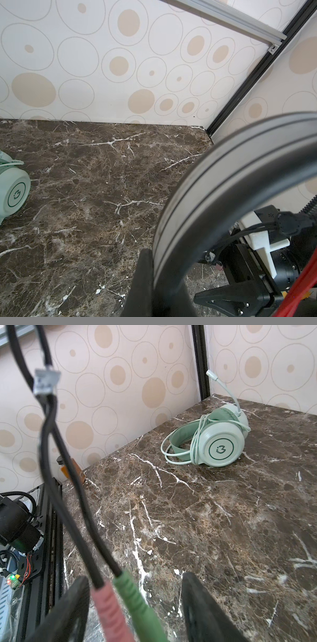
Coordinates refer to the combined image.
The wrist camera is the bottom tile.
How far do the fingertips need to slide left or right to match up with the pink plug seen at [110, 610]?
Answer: left by 0.011 m
